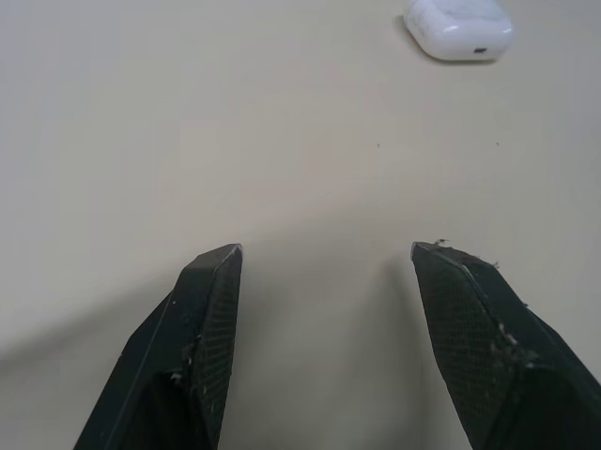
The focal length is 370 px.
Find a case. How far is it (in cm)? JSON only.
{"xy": [459, 26], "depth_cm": 17.7}
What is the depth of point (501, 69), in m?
0.197
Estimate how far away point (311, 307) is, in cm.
10.4
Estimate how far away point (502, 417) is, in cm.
6.1
